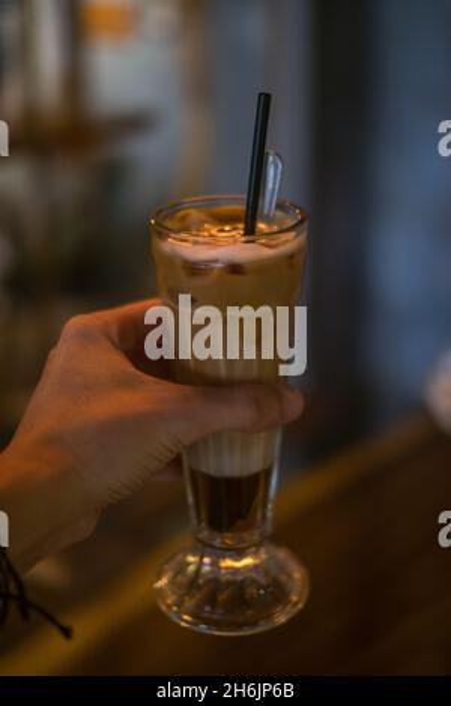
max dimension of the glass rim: 2.8in
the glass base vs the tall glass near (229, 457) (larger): the tall glass
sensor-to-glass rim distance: 27.6in
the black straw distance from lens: 25.1in
